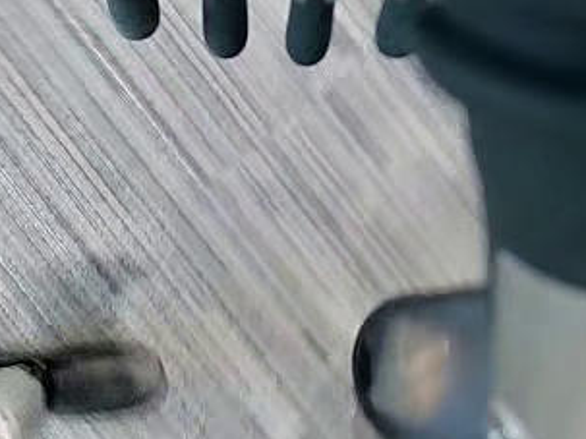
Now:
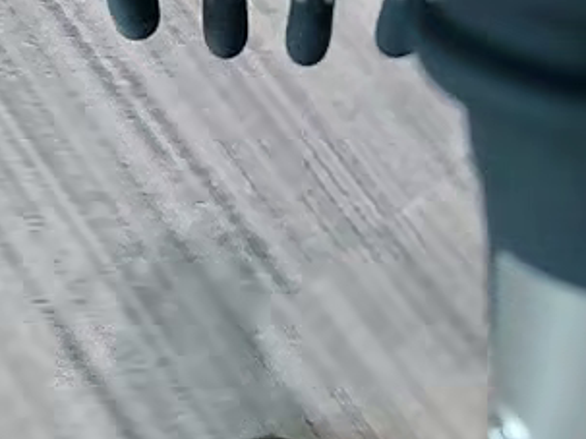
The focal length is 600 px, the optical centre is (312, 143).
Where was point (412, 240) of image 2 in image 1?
[287, 137]
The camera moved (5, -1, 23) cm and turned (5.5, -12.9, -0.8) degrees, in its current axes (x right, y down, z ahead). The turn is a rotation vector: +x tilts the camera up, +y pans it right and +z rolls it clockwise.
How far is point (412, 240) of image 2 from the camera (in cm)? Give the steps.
Match in image 1: (287, 137)
Lens distortion: small
With the camera's turn undone = (287, 137) rotated by (-5.5, 12.9, 0.8) degrees = (423, 196)
Disparity in y = 196 - 240 = -44 px
Pixels from centre = 196 - 143 = 53 px
Depth = (focal length * move down - pixels from centre * move ahead) / disparity = (600 * (-1) - 53 * 23) / (-44) = (-600 - 1219) / (-44) = -1819 / (-44) = 41.3 cm
